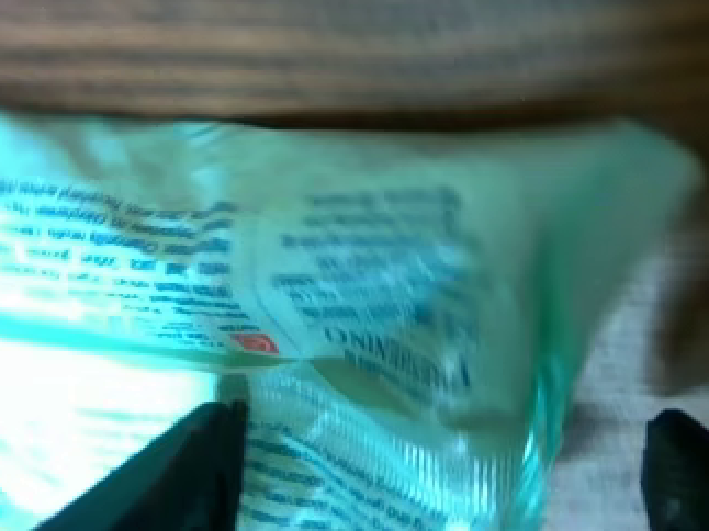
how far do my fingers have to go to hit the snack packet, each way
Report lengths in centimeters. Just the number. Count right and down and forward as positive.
[-5.0, -2.0, 1.3]
